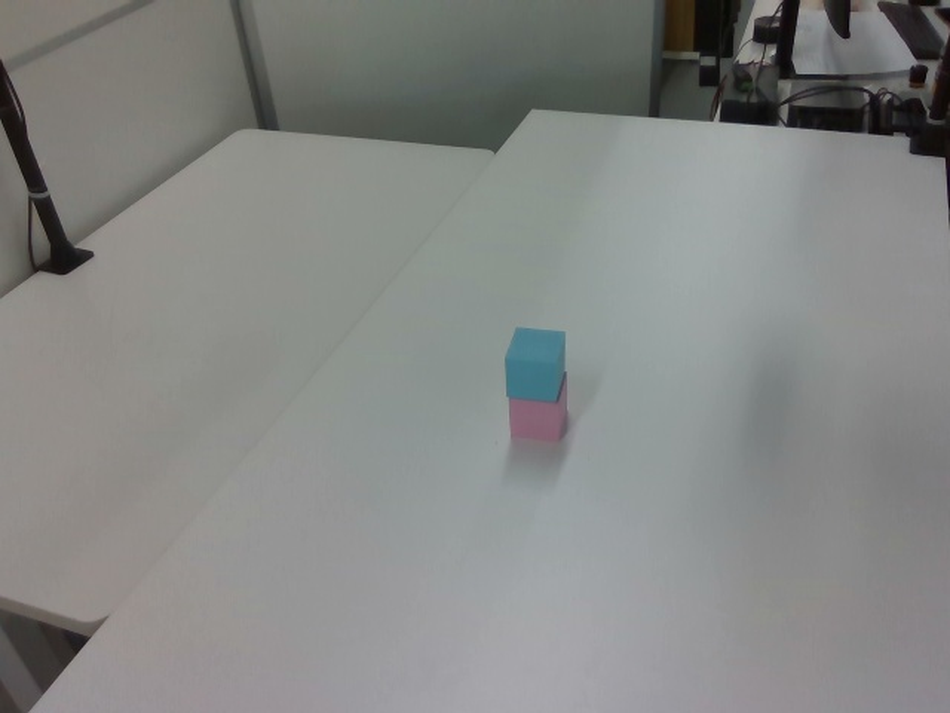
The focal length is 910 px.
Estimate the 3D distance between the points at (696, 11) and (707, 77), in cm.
7.9
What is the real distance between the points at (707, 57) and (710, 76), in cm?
2.2
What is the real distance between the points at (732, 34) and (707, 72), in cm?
10.1
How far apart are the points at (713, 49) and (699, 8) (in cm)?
4.5
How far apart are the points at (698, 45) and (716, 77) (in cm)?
5.1
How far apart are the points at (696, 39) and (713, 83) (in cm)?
6.0
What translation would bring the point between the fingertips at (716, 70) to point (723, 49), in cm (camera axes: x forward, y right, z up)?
2.6, 1.6, 3.3
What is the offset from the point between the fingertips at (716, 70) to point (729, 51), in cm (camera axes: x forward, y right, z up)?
2.4, 2.2, 3.0
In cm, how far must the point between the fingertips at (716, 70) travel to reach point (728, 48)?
4.5
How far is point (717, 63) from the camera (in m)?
0.989
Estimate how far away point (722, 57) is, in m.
1.075
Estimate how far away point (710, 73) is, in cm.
99.1
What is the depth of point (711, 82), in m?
0.997
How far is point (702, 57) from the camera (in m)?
0.983
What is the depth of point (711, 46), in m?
0.959
